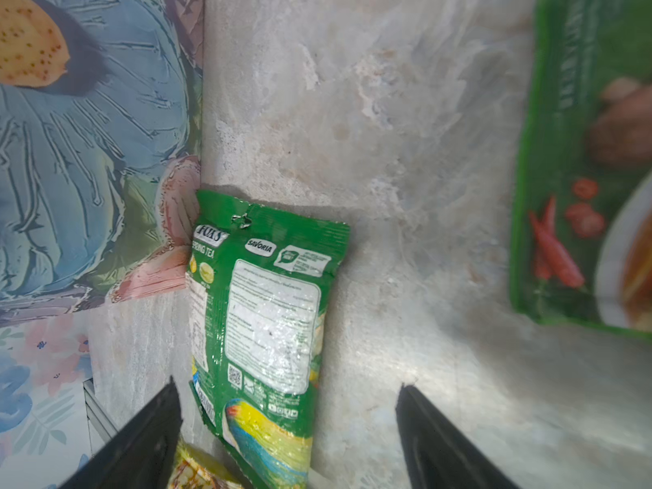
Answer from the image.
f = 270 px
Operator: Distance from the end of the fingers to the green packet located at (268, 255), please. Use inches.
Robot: 2.8
